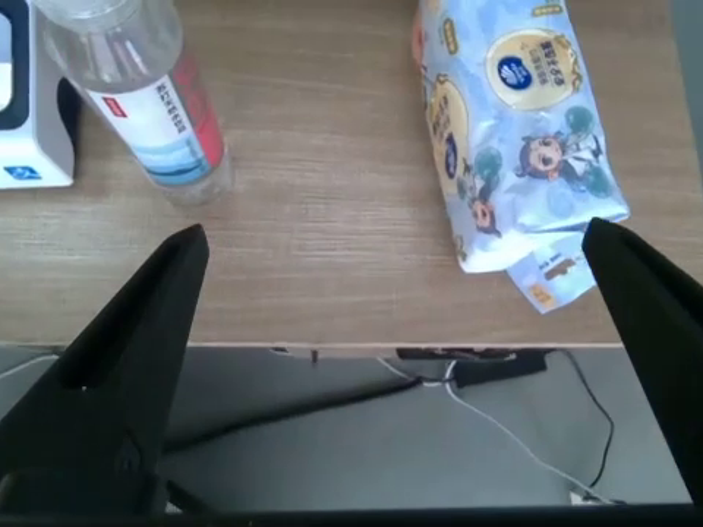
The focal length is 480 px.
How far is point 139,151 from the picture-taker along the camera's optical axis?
25.9 centimetres

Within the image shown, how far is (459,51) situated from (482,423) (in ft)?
3.220

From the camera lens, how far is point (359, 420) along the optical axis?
107.8cm

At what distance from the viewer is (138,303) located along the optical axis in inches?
3.65

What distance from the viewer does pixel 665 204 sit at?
403mm

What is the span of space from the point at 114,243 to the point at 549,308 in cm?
31.8

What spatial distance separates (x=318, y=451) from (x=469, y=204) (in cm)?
88.9

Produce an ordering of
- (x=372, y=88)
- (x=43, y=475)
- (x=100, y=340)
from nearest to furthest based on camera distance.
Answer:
(x=43, y=475)
(x=100, y=340)
(x=372, y=88)

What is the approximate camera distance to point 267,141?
14.59 inches

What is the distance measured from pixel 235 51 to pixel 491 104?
0.701 ft

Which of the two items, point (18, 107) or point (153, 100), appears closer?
point (153, 100)

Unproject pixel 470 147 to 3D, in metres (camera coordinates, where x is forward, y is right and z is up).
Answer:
(0.294, 0.074, 0.072)

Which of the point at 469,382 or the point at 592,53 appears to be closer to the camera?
the point at 592,53

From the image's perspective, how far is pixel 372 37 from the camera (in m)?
0.397

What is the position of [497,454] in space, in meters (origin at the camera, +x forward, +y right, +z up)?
(1.098, 0.338, -0.442)

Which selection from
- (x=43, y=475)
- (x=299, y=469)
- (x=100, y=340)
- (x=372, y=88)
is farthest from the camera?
(x=299, y=469)

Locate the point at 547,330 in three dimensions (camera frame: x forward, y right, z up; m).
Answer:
(0.363, 0.150, -0.051)

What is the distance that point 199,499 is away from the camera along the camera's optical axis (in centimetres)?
101.6

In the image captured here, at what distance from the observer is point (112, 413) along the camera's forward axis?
0.236ft

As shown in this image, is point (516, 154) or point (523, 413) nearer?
point (516, 154)

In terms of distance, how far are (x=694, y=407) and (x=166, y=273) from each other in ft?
0.336

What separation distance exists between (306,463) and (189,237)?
1.042m

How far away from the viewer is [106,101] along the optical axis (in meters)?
0.212
